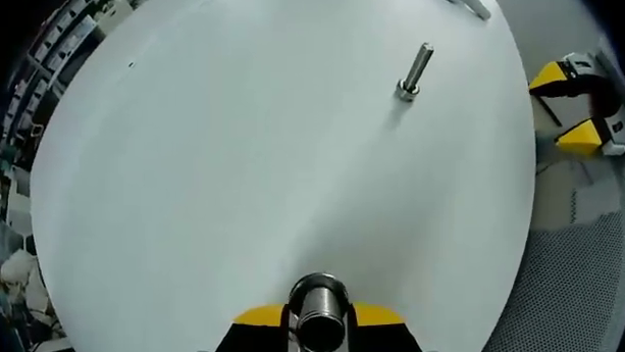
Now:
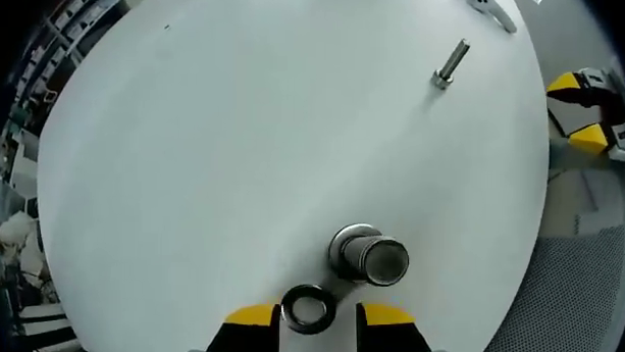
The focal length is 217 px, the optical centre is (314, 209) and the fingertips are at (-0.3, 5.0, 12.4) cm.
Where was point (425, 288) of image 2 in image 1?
[418, 290]
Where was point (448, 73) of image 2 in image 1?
[412, 84]
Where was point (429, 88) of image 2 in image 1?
[394, 102]
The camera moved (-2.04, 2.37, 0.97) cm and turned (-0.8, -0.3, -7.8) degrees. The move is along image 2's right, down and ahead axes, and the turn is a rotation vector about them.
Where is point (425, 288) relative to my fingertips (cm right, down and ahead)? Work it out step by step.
In image 1: (418, 290)
Lens distortion: too large to triangulate
Depth ≈ 13.4 cm
Right of the camera ≈ 8.0 cm
Down from the camera ≈ 5.7 cm
Offset = (right, down, depth) − fingertips = (8.0, 5.7, 13.4) − (-0.3, 5.0, 12.4) = (8.3, 0.7, 1.0) cm
Between the fingers? no
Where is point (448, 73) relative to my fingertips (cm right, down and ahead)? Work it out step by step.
In image 1: (412, 84)
Lens distortion: too large to triangulate
Depth ≈ 14.0 cm
Right of the camera ≈ 12.2 cm
Down from the camera ≈ -12.4 cm
Offset = (right, down, depth) − fingertips = (12.2, -12.4, 14.0) − (-0.3, 5.0, 12.4) = (12.5, -17.4, 1.6) cm
Between the fingers? no
